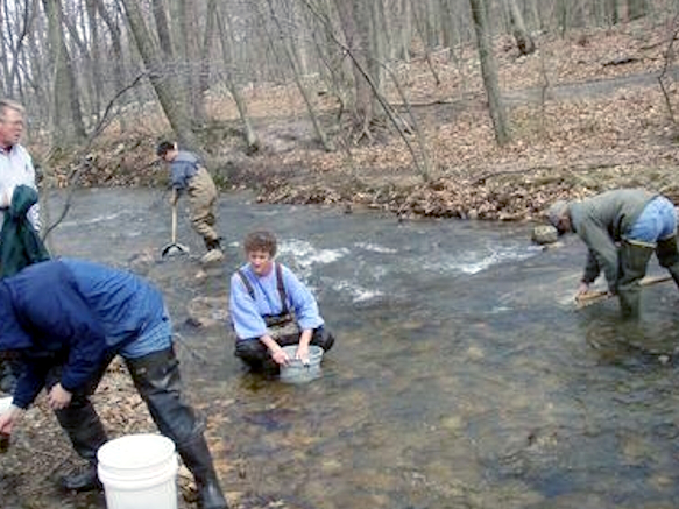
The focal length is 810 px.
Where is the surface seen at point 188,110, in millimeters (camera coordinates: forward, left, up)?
(23449, 4387, 4184)

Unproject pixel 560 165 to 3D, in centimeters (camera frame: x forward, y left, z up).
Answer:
(1318, -357, 143)

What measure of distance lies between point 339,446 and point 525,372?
71.4 inches

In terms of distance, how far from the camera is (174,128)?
60.9ft

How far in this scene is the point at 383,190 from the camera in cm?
1497

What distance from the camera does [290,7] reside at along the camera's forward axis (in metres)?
23.7

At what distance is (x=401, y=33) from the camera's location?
35171 mm

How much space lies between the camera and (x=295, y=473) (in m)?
5.25

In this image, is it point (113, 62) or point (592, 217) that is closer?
point (592, 217)

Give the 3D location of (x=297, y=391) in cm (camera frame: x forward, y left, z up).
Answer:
(665, 34, -112)

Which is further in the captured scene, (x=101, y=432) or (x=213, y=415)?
(x=213, y=415)

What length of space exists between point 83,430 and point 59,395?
2.50 ft

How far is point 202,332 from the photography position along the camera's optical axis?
28.2 ft

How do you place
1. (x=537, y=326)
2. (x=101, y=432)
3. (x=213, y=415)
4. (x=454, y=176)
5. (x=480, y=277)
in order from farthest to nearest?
(x=454, y=176), (x=480, y=277), (x=537, y=326), (x=213, y=415), (x=101, y=432)

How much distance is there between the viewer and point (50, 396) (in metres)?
3.93

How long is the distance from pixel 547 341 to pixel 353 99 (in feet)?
46.5

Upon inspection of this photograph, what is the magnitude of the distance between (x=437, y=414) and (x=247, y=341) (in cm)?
174

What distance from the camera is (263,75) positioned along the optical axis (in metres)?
49.1

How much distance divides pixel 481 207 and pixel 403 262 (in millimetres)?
2475

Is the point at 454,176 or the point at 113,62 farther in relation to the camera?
the point at 113,62

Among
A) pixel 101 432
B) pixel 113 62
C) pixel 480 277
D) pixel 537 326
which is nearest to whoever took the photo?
pixel 101 432

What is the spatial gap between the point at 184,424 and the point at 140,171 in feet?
63.2

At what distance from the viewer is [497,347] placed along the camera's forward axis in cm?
718
